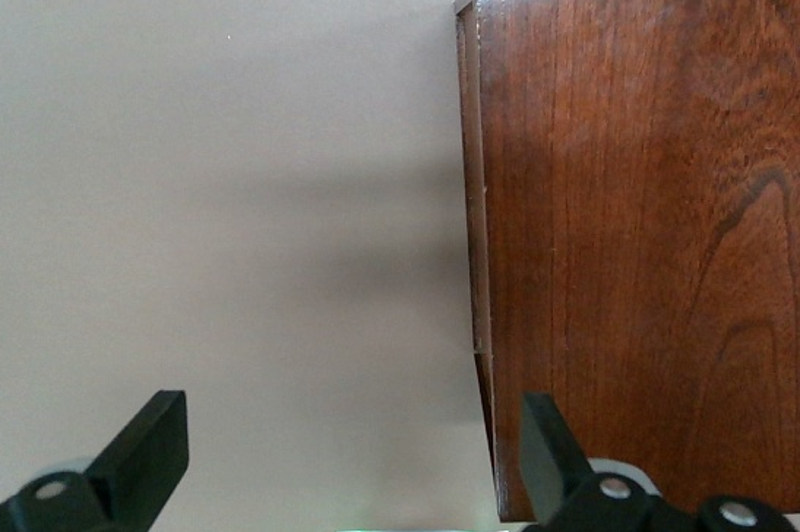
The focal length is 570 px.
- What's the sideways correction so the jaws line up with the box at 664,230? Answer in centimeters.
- Right by 16.4 cm
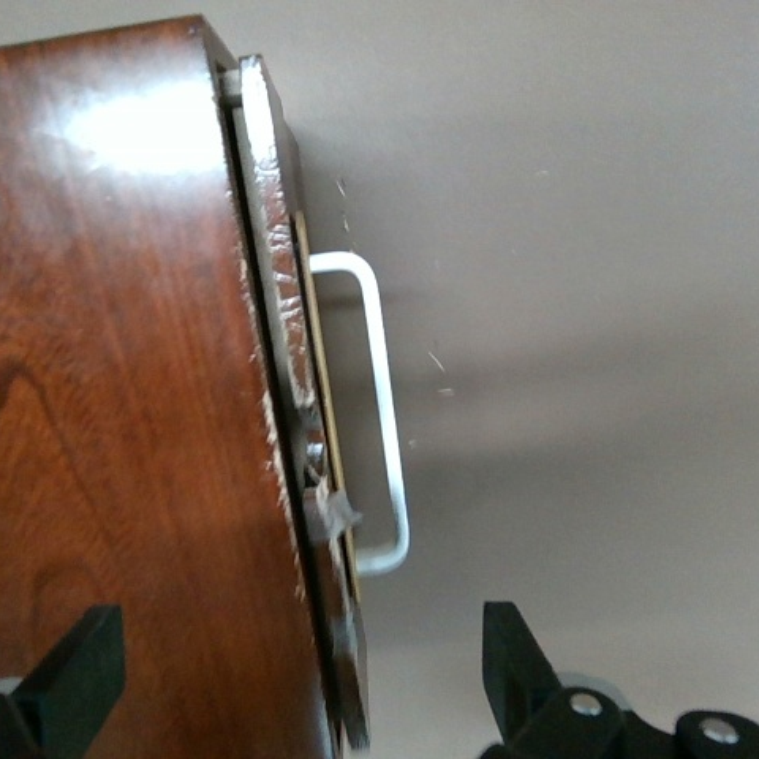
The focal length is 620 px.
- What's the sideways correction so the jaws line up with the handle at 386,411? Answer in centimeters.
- Right by 4.4 cm
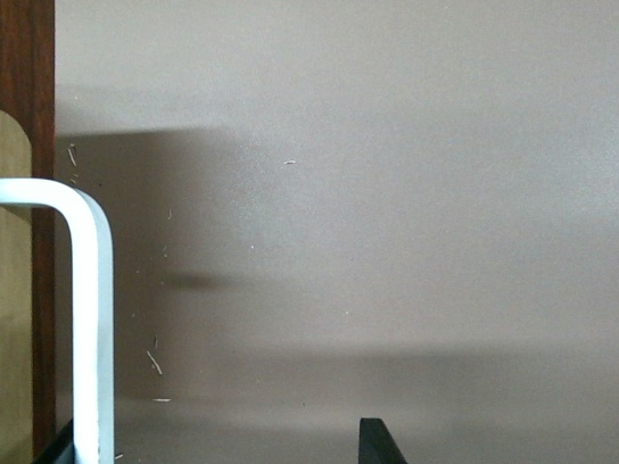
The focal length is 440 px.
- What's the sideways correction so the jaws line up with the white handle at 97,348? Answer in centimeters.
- Left by 3.5 cm
